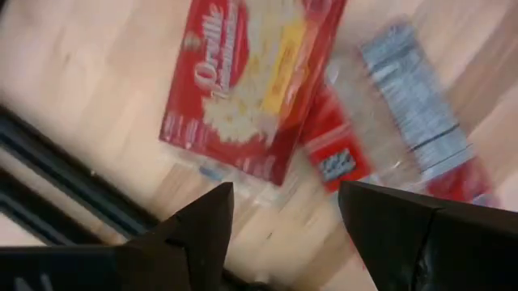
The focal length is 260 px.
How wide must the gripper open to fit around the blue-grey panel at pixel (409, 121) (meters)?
roughly 0.037 m
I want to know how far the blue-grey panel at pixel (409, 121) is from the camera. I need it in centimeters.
roughly 19.2 cm
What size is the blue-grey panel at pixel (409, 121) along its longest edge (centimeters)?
roughly 11.0 cm
